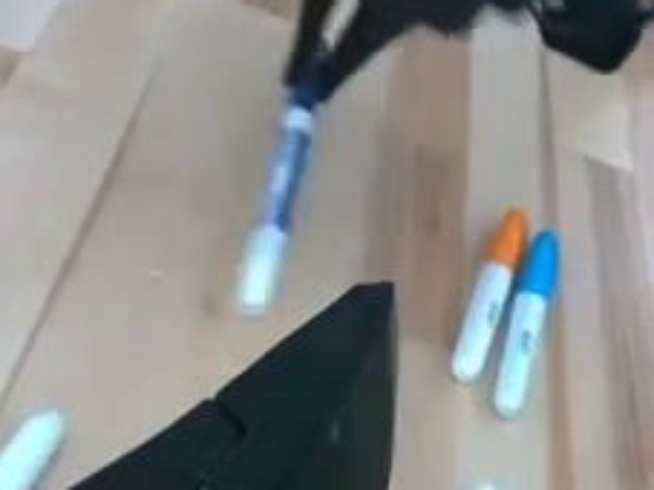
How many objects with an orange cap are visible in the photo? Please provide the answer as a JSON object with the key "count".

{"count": 1}

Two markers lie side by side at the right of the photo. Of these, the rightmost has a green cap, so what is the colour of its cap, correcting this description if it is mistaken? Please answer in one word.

Blue

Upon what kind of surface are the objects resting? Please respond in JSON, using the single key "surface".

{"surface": "wood"}

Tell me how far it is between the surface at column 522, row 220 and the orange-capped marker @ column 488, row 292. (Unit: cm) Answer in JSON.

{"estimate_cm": 4.6}

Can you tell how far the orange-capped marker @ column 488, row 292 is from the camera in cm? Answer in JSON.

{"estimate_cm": 34.4}

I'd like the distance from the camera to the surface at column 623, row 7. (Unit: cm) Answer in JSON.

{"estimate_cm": 31.7}

